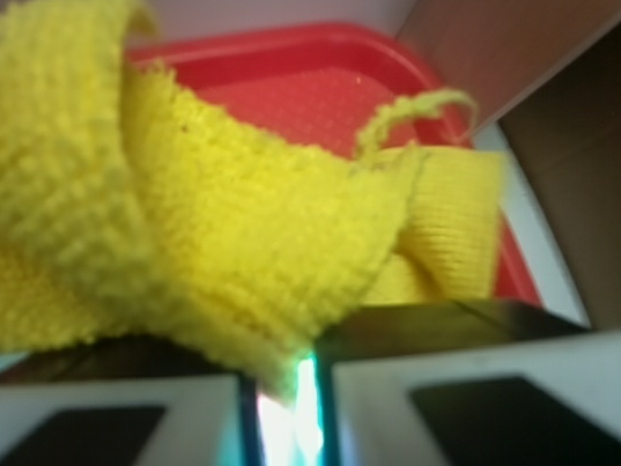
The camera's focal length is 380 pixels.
Based on this photo, what's the distance between the point at [227, 78] and the point at [510, 116]?
A) 74 mm
B) 110 mm
C) 163 mm
D) 50 mm
C
Which lies at a shorter distance from the camera: the point at [510, 116] or the point at [504, 273]?
A) the point at [504, 273]
B) the point at [510, 116]
A
Distance of the point at [300, 58] from the lens?
A) 75 mm
B) 306 mm
C) 119 mm
D) 191 mm
D
